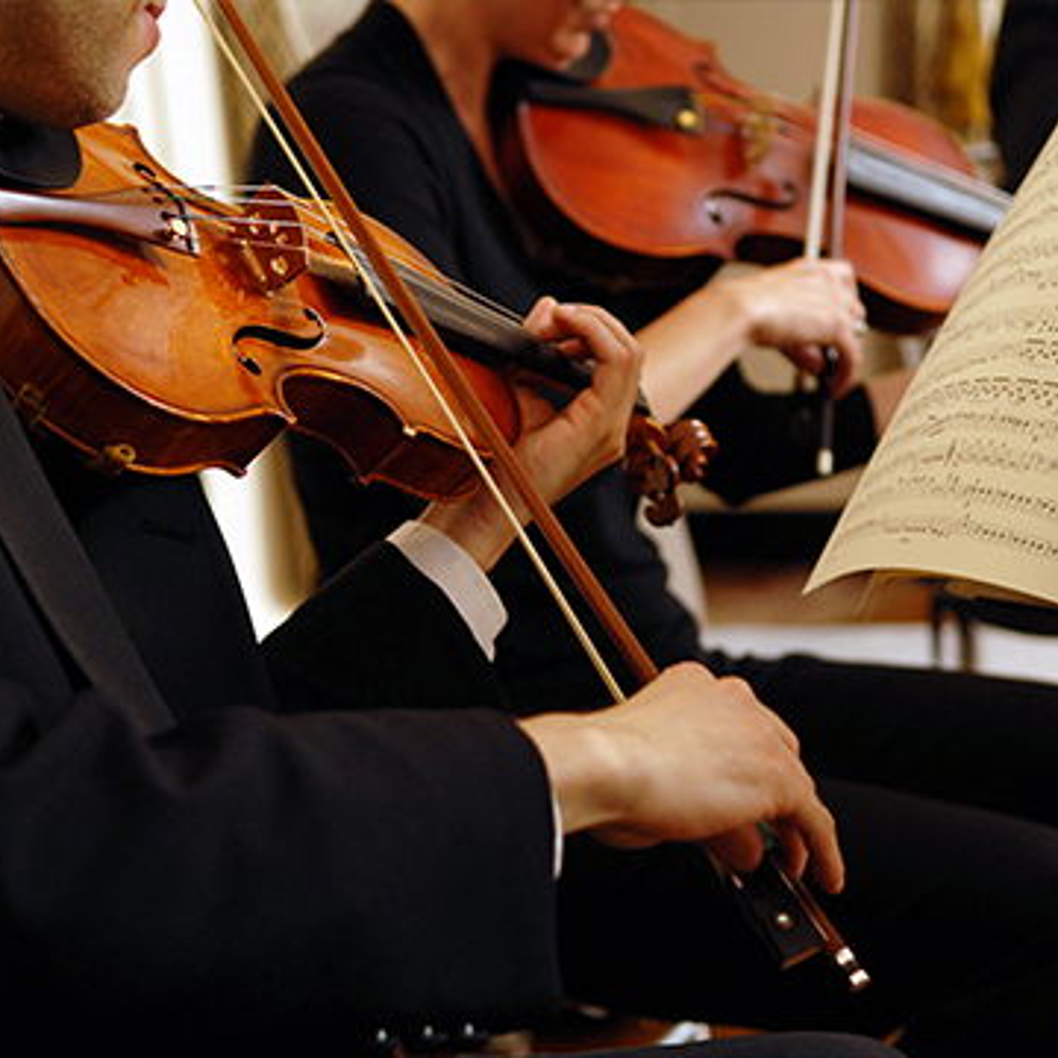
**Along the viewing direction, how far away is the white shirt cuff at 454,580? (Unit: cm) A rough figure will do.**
139

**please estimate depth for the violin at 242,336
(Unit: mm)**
1305

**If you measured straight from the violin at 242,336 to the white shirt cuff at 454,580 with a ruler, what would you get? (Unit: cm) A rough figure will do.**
21

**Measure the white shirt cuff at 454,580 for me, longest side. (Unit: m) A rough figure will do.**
0.09

